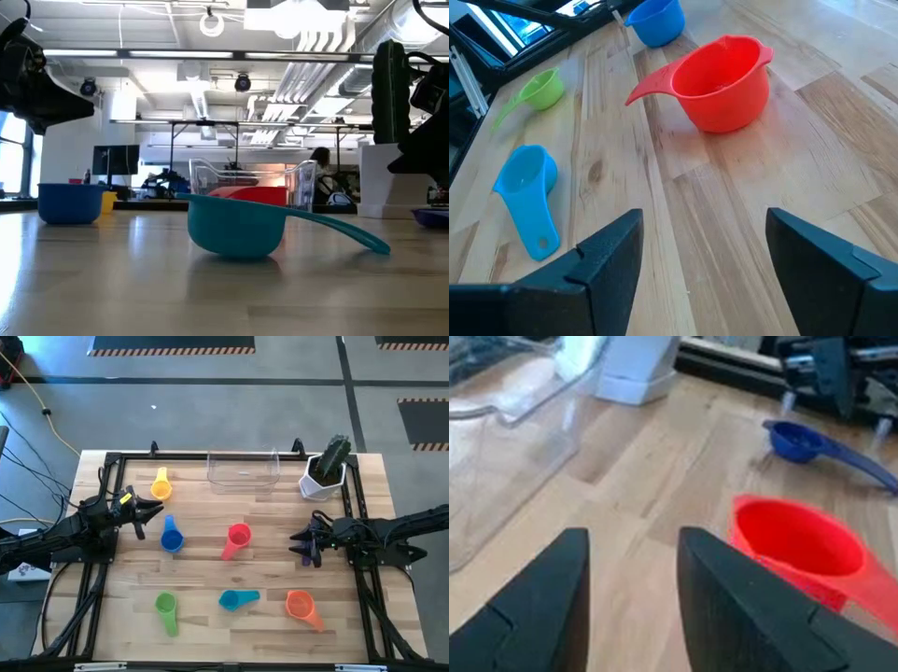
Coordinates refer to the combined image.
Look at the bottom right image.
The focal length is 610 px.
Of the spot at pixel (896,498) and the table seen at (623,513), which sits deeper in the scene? The spot at pixel (896,498).
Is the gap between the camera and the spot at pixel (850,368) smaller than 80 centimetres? Yes.
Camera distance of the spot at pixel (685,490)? 49.4 centimetres.
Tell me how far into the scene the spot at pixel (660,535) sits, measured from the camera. 42.7 centimetres.
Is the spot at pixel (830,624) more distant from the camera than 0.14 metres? No.
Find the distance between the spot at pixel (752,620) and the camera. 7.5 centimetres.
